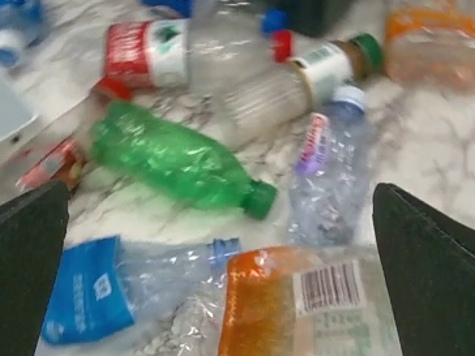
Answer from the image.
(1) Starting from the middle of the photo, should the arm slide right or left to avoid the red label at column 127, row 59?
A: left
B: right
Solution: B
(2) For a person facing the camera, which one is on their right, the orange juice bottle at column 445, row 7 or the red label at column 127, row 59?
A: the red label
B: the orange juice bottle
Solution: A
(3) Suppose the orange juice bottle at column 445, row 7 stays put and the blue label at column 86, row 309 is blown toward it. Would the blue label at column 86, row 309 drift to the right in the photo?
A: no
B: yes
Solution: B
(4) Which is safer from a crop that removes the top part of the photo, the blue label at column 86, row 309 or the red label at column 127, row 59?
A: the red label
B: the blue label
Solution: B
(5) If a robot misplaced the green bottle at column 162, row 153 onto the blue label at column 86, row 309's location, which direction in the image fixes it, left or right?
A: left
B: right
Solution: B
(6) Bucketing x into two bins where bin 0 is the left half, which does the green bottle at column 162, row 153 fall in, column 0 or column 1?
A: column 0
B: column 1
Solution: A
